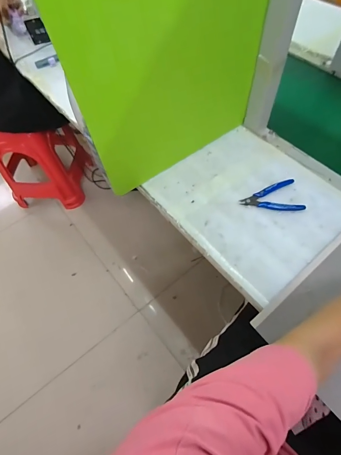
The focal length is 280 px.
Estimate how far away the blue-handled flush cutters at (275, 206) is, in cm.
57.5
